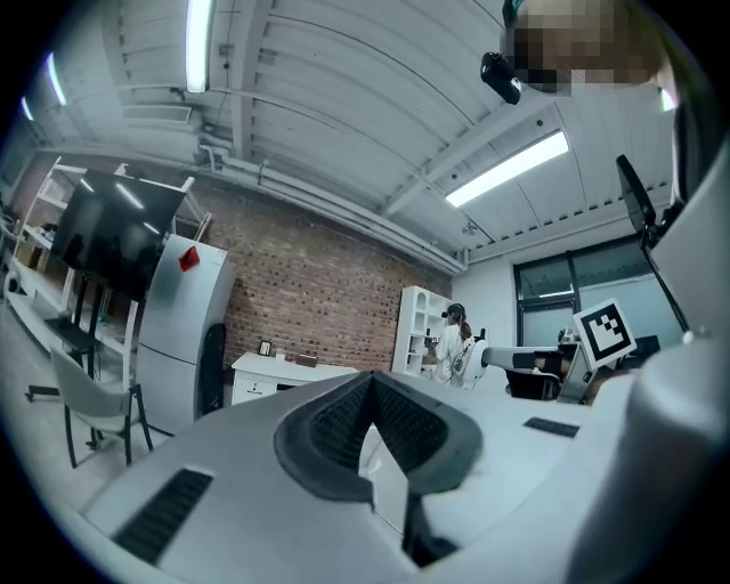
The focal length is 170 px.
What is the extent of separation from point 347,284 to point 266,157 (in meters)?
1.872

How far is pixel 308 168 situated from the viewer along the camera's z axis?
1.748 metres

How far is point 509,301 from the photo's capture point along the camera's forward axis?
83.01 inches

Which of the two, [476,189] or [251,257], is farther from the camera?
[251,257]

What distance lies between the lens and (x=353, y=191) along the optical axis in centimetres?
205.4

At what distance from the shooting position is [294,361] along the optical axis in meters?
1.614

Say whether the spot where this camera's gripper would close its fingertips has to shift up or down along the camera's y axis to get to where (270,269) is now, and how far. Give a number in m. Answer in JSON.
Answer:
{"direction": "up", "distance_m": 0.264}

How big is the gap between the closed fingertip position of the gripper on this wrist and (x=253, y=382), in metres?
1.401

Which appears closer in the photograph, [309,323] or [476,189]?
[476,189]

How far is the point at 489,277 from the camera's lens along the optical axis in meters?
2.463

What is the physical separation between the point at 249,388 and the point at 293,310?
90.0 centimetres

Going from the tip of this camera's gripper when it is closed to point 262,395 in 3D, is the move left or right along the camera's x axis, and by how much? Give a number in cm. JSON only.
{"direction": "left", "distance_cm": 78.6}

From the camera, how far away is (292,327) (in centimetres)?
172.6

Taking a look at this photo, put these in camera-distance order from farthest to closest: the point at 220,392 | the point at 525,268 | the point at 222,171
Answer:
1. the point at 525,268
2. the point at 222,171
3. the point at 220,392

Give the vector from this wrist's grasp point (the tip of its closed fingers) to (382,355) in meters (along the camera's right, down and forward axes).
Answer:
(0.193, 0.819, 2.073)

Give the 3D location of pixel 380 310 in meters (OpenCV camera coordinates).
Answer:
(0.173, 0.287, 2.271)

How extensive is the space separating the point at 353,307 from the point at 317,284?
509 mm

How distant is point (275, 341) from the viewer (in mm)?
1622

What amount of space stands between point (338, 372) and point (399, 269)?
65.31 inches

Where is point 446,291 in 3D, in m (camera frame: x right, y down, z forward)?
(1.454, 0.040, 3.006)

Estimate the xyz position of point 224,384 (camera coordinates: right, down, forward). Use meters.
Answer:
(-1.384, 0.927, 1.254)

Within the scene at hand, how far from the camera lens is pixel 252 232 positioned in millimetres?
1653

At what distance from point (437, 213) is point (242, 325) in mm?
2717

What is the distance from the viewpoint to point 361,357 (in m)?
2.034

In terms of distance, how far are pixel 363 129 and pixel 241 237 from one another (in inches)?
64.90

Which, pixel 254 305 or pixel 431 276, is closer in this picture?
pixel 254 305

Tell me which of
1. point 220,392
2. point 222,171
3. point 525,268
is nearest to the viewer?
point 220,392
